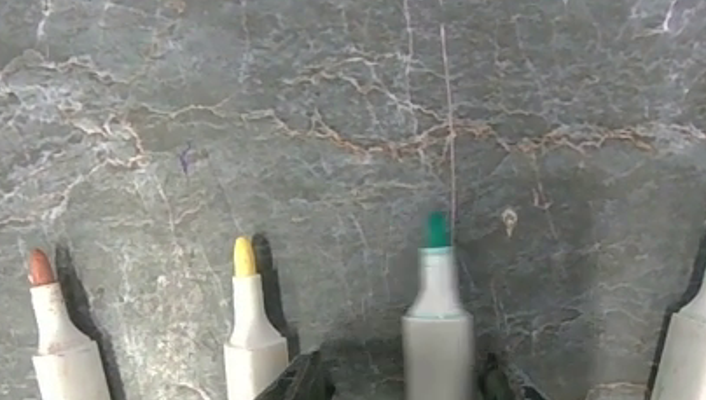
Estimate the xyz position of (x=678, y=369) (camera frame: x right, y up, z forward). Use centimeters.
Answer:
(6.3, -3.3, 13.9)

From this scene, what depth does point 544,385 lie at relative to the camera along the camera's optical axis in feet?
0.483

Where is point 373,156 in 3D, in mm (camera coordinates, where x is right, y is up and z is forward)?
(4, 8, 151)

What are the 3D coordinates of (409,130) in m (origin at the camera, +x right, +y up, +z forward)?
(0.012, 0.013, 0.150)

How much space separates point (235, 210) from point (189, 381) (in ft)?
0.121

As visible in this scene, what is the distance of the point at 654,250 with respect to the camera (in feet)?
0.474

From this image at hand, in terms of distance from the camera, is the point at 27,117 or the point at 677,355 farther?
the point at 27,117

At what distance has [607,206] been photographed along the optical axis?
14.6 centimetres

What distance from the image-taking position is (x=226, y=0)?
0.508 ft

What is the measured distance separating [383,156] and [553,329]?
0.048m

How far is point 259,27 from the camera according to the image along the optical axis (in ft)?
0.505

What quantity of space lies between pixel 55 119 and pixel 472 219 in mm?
86

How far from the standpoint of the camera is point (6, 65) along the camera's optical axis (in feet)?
0.527

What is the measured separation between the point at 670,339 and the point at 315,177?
0.253 ft

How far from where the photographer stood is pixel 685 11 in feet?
0.471

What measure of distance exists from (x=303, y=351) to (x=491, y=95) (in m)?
0.064

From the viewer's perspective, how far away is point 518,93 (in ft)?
0.484

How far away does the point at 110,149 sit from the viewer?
0.158 m

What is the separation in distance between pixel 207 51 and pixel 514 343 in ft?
0.276
